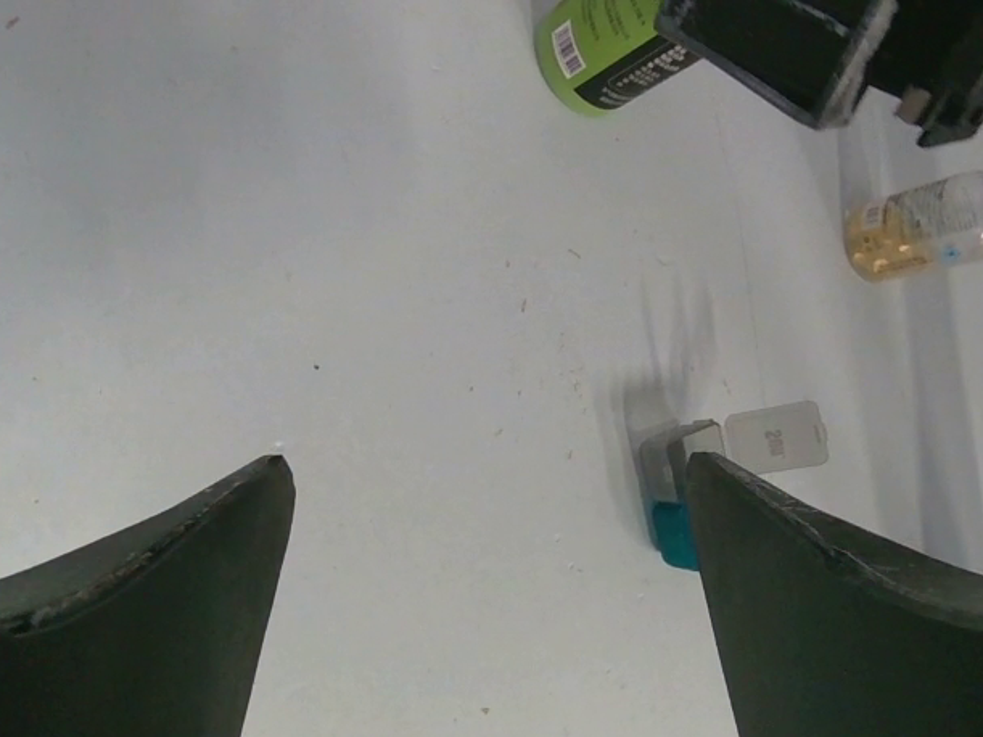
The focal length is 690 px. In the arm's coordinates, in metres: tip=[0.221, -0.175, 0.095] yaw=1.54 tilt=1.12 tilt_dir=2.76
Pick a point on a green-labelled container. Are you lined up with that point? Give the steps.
Green-labelled container: at (607, 57)
Spot straight below the gripper: (332, 479)
Gap right in the image ≈ 0.092 m
Gap up in the image ≈ 0.161 m
Image right, in the arm's axes = (cos(yaw), sin(yaw)) = (cos(1.54), sin(1.54)) = (0.031, 1.000)
Image up, in the arm's axes = (-sin(yaw), cos(yaw)) = (-1.000, 0.031)
Move = gap right × image right + gap up × image up = 0.092 × (0.031, 1.000) + 0.161 × (-1.000, 0.031) = (-0.158, 0.097) m
New position = tip + move = (0.221, -0.175) + (-0.158, 0.097) = (0.063, -0.078) m
Distance to move = √((-0.158)² + 0.097²) = 0.185 m
Lined up (within 0.02 m)? 0.185 ≥ 0.02, so no
